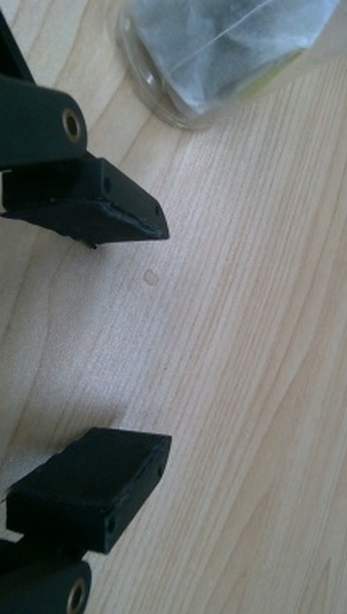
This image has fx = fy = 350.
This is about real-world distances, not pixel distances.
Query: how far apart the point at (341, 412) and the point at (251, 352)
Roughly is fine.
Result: 68 mm
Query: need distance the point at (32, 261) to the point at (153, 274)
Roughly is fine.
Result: 38 mm
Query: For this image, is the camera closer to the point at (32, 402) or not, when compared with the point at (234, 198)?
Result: yep
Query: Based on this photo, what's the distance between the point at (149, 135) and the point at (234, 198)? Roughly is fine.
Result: 39 mm
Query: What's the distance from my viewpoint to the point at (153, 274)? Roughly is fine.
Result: 117 mm
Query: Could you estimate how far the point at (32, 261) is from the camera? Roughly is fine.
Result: 98 mm
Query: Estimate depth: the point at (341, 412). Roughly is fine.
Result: 170 mm
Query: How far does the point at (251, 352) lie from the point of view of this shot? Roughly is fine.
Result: 140 mm
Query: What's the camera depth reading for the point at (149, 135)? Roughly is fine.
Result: 117 mm
